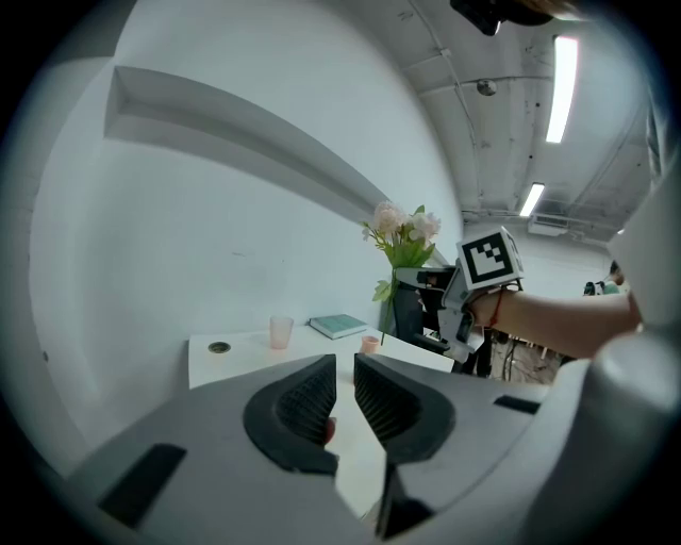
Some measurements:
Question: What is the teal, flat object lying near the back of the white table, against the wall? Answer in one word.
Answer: Book

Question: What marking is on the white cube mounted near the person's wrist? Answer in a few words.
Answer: A black-and-white square marker pattern

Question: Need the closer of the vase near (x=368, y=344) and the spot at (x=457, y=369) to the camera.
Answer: The vase near (x=368, y=344).

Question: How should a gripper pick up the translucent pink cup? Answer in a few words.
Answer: Gently, by its sides

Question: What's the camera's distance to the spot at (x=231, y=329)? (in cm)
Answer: Approx. 50.3cm.

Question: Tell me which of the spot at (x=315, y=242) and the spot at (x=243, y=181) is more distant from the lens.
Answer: The spot at (x=315, y=242).

